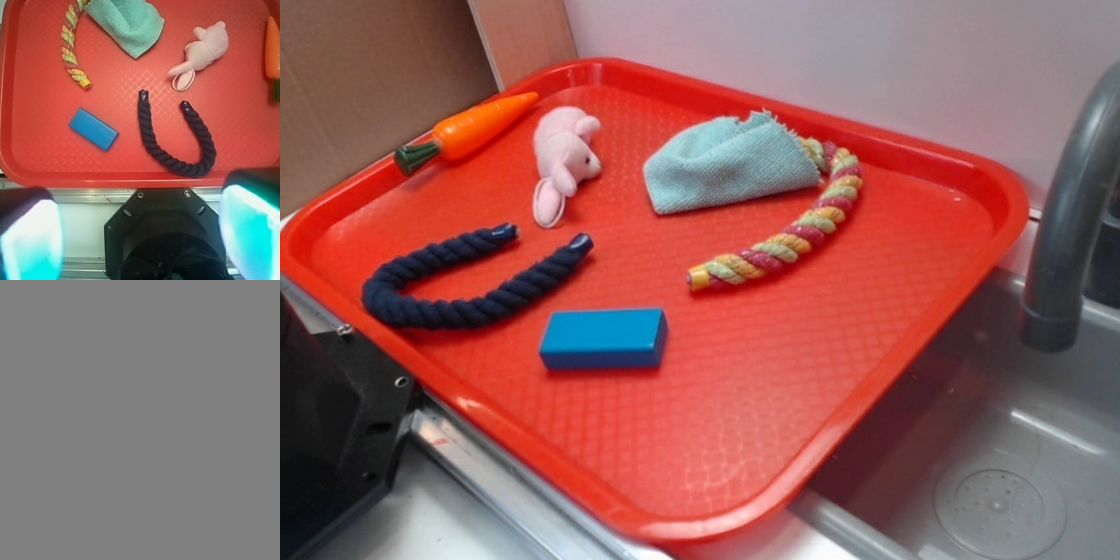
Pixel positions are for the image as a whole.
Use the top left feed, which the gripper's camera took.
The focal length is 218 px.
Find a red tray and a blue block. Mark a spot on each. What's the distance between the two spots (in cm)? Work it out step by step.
Red tray: pixel (15, 149), depth ~ 28.7 cm
Blue block: pixel (93, 127), depth ~ 27.4 cm
Difference across the image ~ 11.4 cm
Depth difference = 28.7 - 27.4 = 1.3 cm
Distance = sqrt(difference across the image**2 + depth difference**2) = sqrt(11.4**2 + 1.3**2) = 11.5 cm
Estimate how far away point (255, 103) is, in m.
0.29
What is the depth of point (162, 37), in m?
0.30
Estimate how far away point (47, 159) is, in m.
0.29
